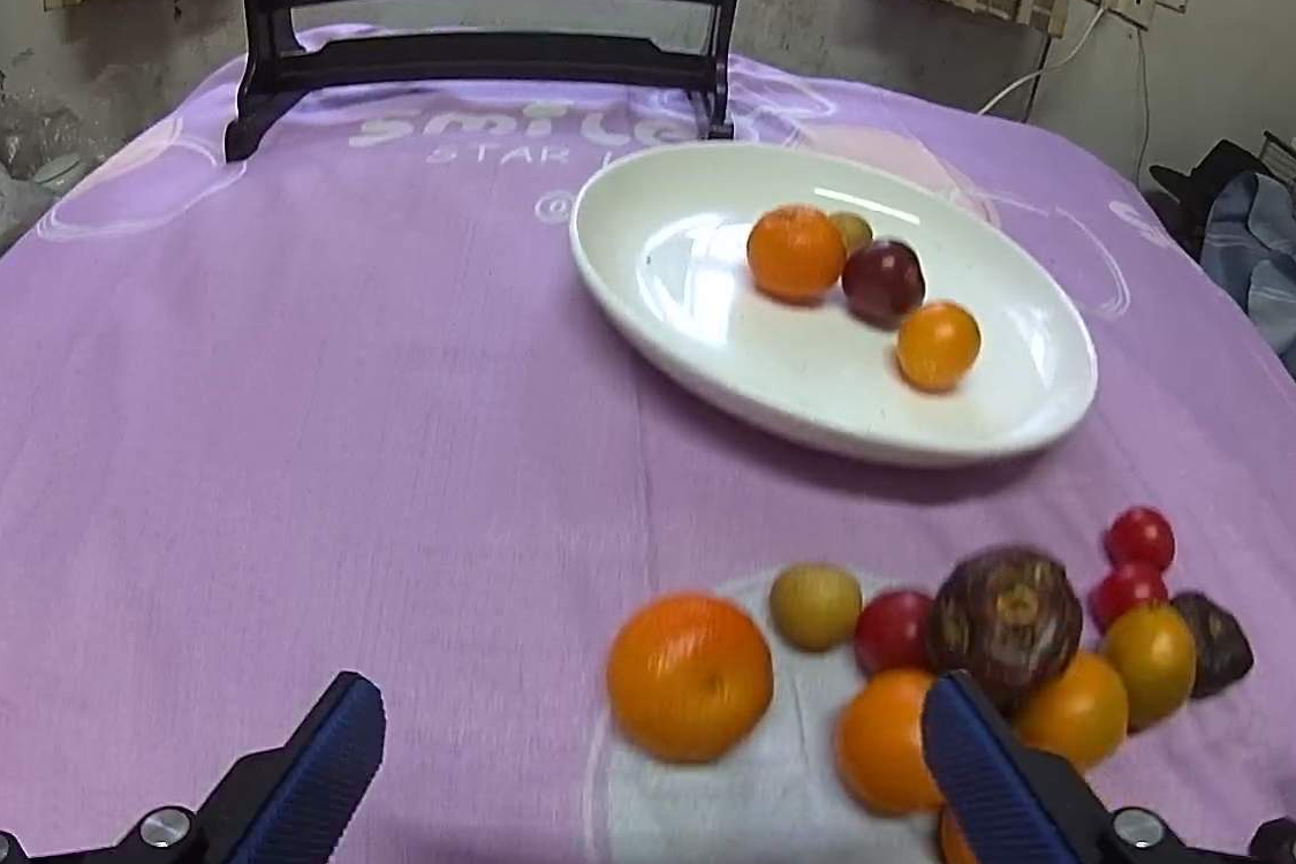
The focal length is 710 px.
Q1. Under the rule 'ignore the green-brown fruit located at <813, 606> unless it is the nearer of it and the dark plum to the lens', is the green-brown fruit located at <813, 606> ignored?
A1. no

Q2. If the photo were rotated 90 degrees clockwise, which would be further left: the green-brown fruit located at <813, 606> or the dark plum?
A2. the green-brown fruit

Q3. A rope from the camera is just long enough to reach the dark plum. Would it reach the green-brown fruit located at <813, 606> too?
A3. yes

